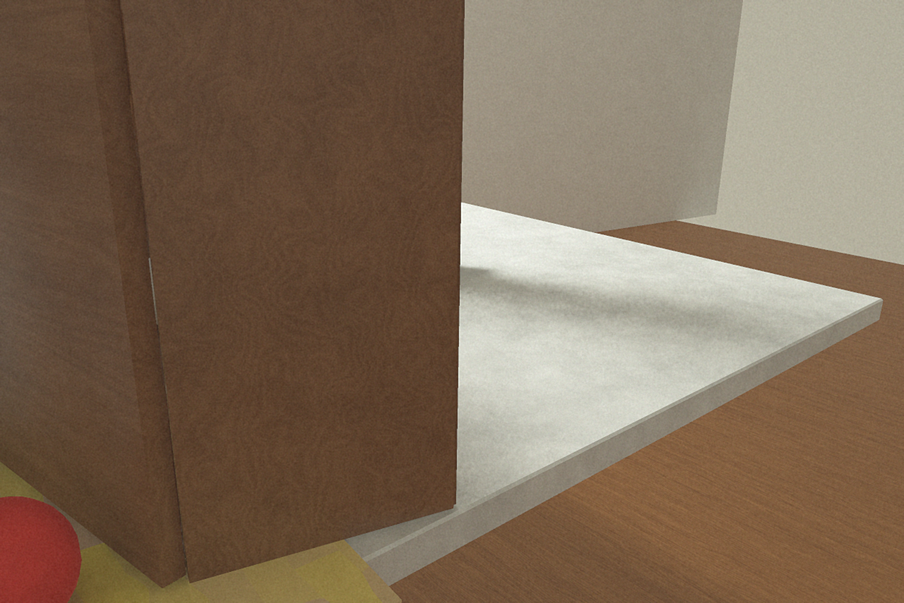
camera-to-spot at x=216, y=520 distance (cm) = 39.7
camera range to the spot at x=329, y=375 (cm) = 40.3
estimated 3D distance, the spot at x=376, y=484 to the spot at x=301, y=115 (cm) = 21.2
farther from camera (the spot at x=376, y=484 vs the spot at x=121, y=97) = spot at x=376, y=484
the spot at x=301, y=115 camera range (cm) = 35.7
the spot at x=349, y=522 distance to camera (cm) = 43.6
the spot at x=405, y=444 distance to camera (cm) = 43.9
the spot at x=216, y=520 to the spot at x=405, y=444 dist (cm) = 11.0
